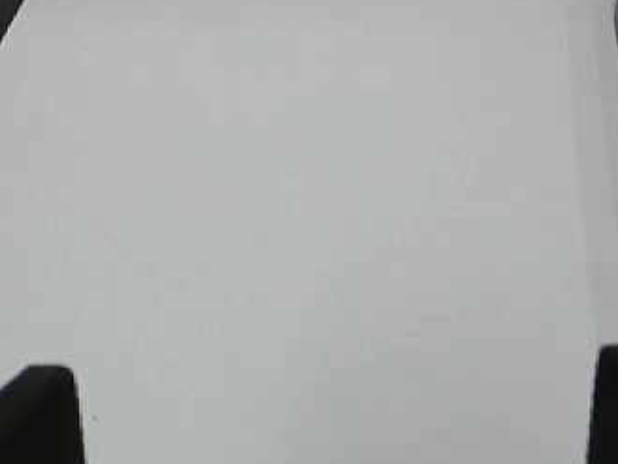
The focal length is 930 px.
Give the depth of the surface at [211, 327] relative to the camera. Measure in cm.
approx. 43.2 centimetres
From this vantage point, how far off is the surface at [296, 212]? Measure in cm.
approx. 47.3 centimetres
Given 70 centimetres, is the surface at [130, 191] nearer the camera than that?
yes
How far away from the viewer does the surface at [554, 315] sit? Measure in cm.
approx. 43.8 centimetres
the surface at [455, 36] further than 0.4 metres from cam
yes
